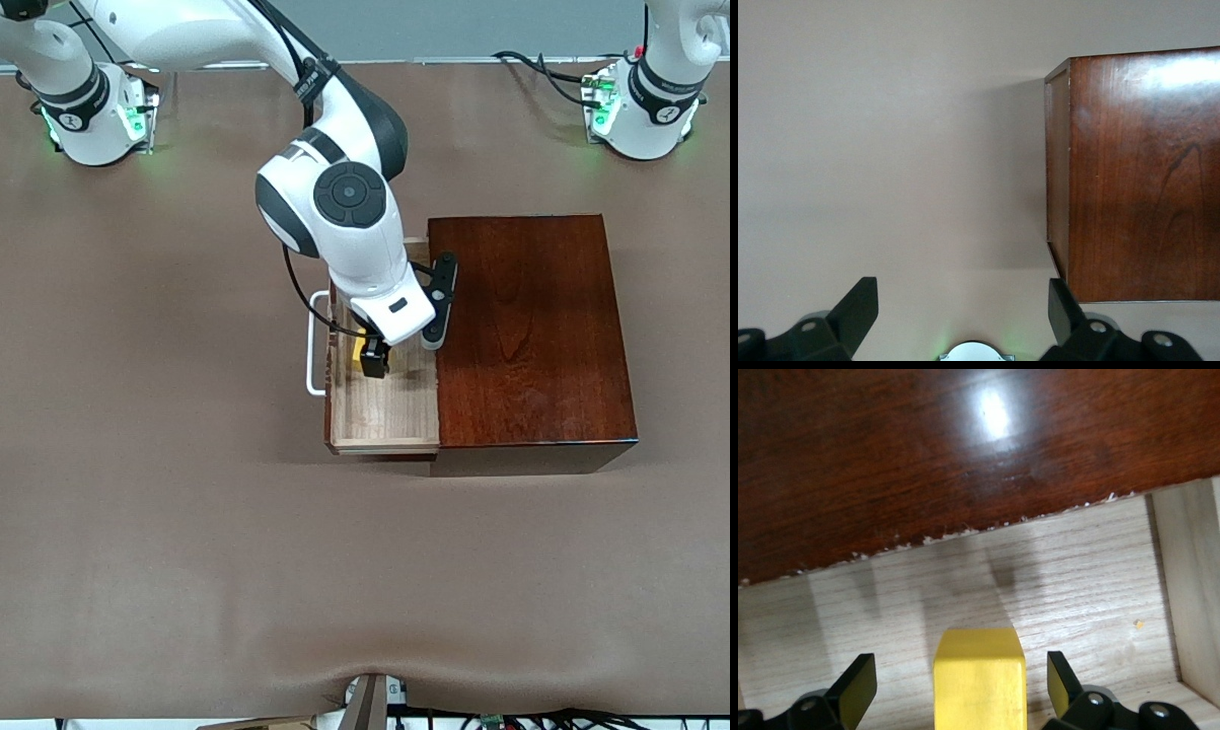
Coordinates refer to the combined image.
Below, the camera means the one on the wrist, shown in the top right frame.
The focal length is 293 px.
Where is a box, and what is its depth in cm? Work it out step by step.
Position in the image: (1137, 173)
Endpoints: (1131, 53), (1136, 300)
Span in the image = sqrt((1136 - 1131)**2 + (300 - 53)**2) = 247 px
Real span ~ 33.7 cm
Distance from the camera = focal length * real span / span in the image = 293 * 33.7 / 247 = 40.0 cm
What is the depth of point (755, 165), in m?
0.639
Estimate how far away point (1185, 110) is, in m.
0.359
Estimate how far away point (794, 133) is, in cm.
61.7
